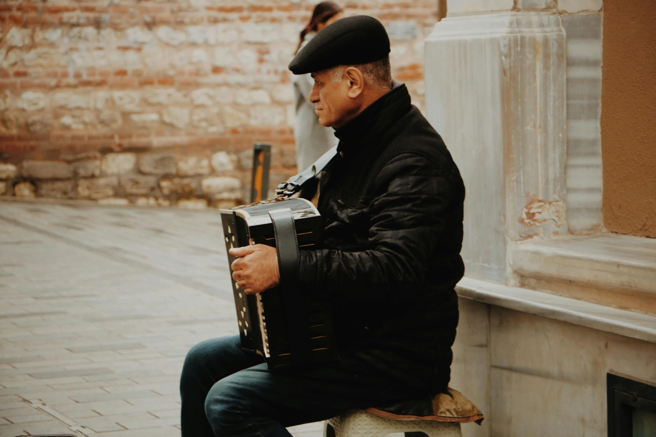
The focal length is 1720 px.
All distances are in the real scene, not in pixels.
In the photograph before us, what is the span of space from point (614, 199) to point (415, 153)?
4.77ft

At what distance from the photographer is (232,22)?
21.4 metres

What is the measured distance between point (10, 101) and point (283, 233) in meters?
16.6

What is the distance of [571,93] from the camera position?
6.21m

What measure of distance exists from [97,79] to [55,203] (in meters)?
1.64

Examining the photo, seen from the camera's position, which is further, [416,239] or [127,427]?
[127,427]

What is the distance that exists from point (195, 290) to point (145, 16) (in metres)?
8.78

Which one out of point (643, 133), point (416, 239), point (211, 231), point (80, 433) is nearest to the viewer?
point (416, 239)

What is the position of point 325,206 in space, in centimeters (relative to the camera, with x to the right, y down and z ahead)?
(-1, -4, 545)

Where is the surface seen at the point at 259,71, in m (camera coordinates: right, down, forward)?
(-0.86, -1.85, 21.66)

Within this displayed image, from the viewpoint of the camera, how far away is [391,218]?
4836 mm

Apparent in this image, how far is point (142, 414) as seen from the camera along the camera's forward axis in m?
8.07

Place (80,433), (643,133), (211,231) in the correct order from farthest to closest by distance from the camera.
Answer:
(211,231)
(80,433)
(643,133)

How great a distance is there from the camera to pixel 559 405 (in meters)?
5.68

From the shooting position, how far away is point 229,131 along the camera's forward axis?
2173 cm

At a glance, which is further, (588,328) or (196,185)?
(196,185)

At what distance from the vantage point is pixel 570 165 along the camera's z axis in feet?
20.6

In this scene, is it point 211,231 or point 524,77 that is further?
point 211,231

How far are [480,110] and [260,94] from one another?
15565mm

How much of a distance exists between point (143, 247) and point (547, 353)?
11.1m

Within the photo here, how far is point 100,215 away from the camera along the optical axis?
1998 cm

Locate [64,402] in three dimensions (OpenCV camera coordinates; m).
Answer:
(-1.27, 0.89, 8.32)

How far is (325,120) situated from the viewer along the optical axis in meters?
5.41
